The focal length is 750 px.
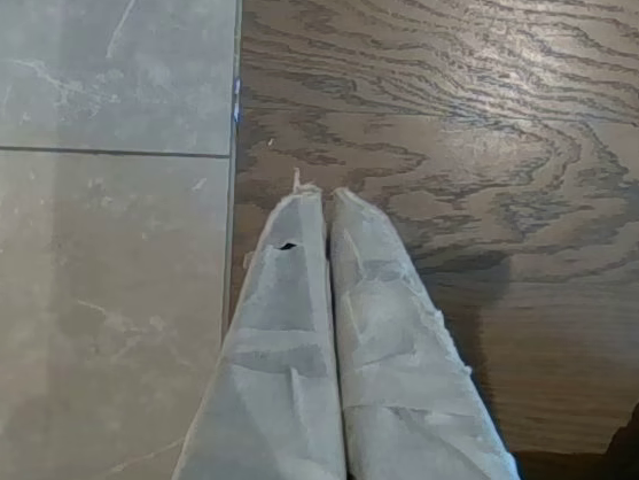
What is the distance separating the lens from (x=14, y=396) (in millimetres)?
582

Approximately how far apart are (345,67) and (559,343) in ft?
0.913

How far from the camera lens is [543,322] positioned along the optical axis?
1.984 ft

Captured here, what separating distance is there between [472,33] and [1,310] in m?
0.436

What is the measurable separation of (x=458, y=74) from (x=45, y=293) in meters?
0.373

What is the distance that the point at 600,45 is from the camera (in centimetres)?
60.0

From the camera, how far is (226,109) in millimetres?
585

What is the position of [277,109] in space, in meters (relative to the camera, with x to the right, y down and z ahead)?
(-0.033, -0.103, 0.588)

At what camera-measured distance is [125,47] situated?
0.579m

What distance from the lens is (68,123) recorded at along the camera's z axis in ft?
1.897

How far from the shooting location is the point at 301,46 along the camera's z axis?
0.588 meters

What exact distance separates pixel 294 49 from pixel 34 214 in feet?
0.806

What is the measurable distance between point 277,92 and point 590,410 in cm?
35.7

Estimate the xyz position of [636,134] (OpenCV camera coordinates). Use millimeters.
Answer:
(249, -83, 604)

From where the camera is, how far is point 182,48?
58.2 cm

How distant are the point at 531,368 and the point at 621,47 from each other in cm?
26.2

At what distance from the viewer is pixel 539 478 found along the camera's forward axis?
1.994 ft

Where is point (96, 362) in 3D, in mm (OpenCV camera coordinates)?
(-180, 99, 585)
